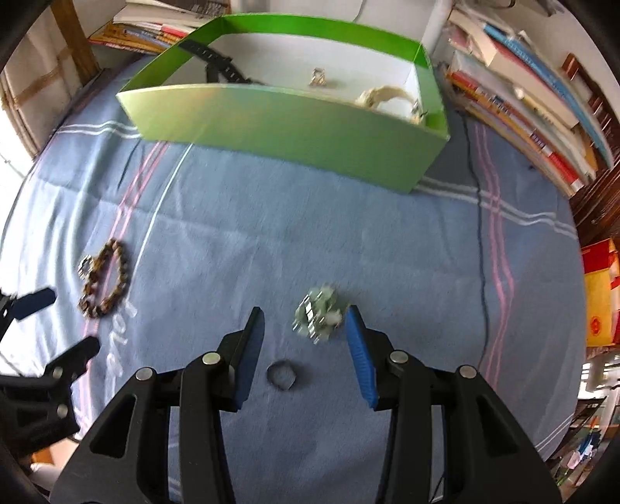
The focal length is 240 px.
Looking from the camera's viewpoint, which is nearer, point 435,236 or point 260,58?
point 435,236

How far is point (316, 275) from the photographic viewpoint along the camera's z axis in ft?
0.535

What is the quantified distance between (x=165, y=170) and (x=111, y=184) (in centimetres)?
7.2

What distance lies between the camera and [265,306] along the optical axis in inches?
6.08

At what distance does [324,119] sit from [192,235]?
0.126 m

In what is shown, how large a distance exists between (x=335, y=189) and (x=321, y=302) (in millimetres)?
92

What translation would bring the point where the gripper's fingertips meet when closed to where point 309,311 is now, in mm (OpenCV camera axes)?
(1, 1, 19)

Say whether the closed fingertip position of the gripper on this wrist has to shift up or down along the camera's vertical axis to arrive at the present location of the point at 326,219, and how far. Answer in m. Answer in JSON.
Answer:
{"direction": "up", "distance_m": 0.061}

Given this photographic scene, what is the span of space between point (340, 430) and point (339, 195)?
0.175 meters

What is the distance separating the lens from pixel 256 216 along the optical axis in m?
0.174

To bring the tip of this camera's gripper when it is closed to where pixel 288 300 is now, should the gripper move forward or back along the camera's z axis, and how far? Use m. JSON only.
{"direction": "forward", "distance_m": 0.027}

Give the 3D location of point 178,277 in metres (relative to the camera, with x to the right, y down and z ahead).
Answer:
(-0.094, 0.018, 0.156)

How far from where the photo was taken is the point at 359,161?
0.169 metres

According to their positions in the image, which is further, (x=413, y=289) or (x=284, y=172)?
(x=284, y=172)

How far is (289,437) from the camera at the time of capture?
125mm

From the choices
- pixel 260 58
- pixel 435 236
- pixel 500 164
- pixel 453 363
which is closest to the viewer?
pixel 453 363

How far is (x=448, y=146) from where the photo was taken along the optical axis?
0.211 meters

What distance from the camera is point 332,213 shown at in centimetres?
17.9

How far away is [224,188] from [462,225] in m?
0.211

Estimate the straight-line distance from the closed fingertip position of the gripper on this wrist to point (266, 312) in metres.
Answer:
0.037

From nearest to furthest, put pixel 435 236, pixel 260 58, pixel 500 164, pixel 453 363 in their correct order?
pixel 453 363
pixel 435 236
pixel 500 164
pixel 260 58

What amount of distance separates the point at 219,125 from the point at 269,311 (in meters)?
0.148

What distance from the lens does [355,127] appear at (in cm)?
13.8

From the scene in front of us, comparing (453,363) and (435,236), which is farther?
(435,236)

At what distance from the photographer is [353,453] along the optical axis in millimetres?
121

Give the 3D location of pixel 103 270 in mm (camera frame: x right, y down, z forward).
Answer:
(-177, 16, 151)

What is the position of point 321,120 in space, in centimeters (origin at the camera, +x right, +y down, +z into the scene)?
(1.0, -8.6, 13.9)
